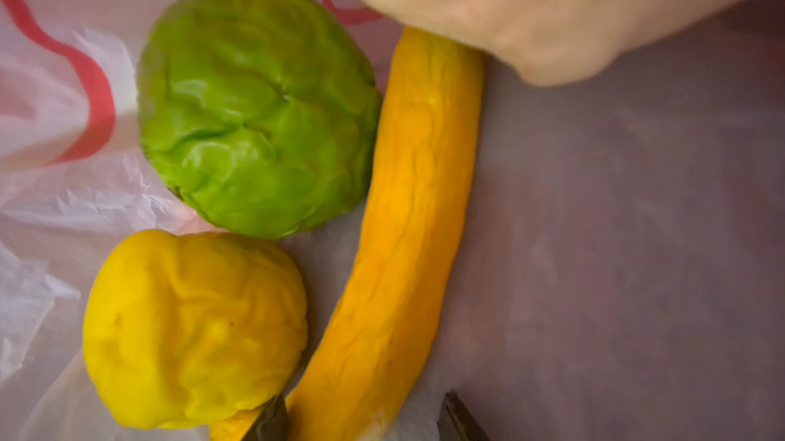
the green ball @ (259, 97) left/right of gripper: left
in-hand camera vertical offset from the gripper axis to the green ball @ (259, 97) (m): up 0.083
